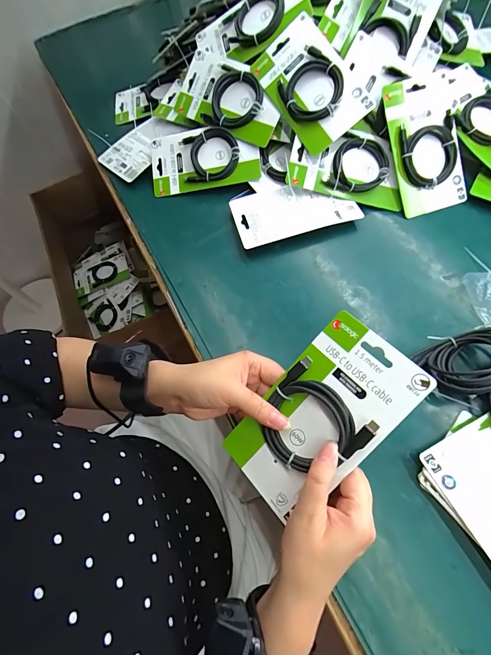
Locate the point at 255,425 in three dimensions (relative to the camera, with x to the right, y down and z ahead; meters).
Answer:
(0.010, 0.095, 0.309)

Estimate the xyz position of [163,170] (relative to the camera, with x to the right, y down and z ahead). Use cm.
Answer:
(-13.4, -25.8, 52.2)

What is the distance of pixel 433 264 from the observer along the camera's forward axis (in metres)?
0.433

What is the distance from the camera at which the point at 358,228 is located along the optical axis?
47.3 centimetres

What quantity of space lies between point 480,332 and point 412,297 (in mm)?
87

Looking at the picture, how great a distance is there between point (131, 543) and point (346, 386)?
218 mm

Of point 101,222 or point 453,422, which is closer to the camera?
point 453,422

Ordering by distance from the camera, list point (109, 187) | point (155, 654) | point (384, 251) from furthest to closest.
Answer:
1. point (109, 187)
2. point (384, 251)
3. point (155, 654)

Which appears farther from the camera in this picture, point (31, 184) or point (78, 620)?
point (31, 184)

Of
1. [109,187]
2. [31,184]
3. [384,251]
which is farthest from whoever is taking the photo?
[31,184]

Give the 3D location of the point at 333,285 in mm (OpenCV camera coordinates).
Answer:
(120, -57, 432)

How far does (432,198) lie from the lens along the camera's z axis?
0.470m

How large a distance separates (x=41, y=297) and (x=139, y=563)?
4.286ft

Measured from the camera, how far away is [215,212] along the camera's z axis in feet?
1.602

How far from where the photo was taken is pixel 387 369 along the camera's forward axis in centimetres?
27.2

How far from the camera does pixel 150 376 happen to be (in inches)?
12.48

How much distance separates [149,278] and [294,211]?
2.108 ft

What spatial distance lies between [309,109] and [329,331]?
0.358 meters

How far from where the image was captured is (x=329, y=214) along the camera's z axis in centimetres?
46.1

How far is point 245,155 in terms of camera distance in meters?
0.497

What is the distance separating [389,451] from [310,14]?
1.969 feet

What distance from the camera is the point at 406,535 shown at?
311mm

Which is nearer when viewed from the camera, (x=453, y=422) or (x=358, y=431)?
(x=358, y=431)
